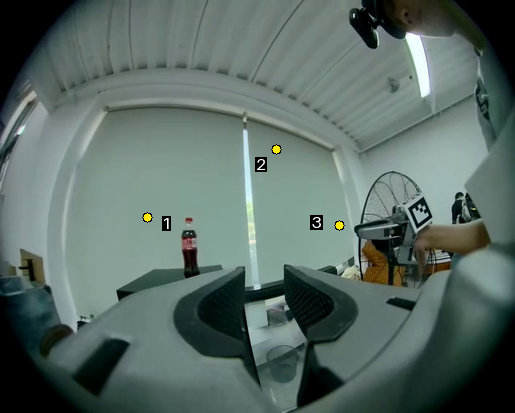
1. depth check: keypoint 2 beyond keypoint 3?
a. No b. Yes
a.
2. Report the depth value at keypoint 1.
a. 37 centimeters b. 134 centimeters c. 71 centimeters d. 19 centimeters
c.
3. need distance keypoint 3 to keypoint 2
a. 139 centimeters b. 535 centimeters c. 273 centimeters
a.
